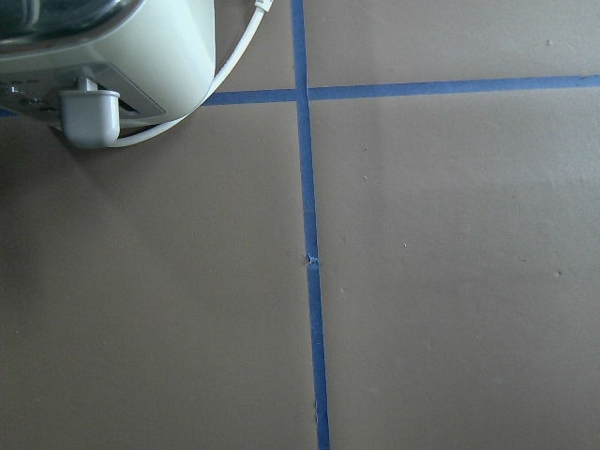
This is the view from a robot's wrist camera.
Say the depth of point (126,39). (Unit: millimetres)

185 mm

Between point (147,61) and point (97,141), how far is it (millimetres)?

46 mm

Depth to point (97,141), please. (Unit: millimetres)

210 mm

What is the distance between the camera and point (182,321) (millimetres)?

347 mm

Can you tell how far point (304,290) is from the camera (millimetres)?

352 mm

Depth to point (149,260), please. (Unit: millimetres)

345 mm

